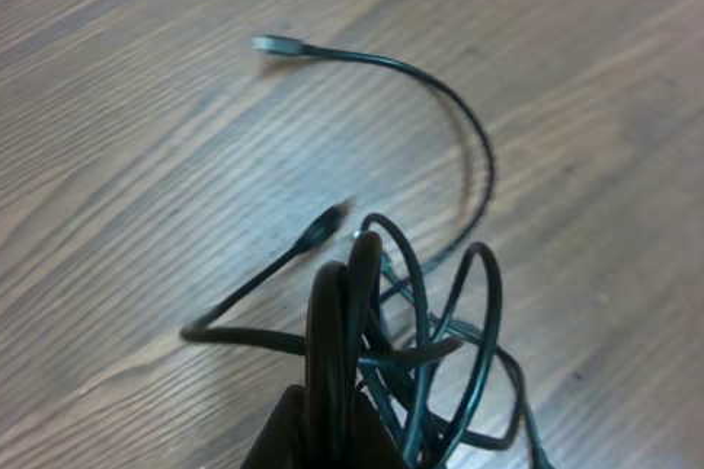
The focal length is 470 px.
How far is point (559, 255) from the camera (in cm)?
32.1
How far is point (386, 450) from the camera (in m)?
0.068
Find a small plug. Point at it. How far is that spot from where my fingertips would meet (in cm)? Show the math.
Where the fingertips would meet: pixel (329, 413), depth ≈ 9.5 cm
Small plug: pixel (325, 225), depth ≈ 31.1 cm
Forward = object depth - fingertip depth = 31.1 - 9.5 = 21.6 cm
Right of the fingertips ≈ -0.5 cm
Down from the fingertips ≈ -4.7 cm
Total distance = √(forward² + right² + down²) = √(21.6² + (-0.5)² + (-4.7)²) = 22.1 cm
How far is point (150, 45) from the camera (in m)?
0.313
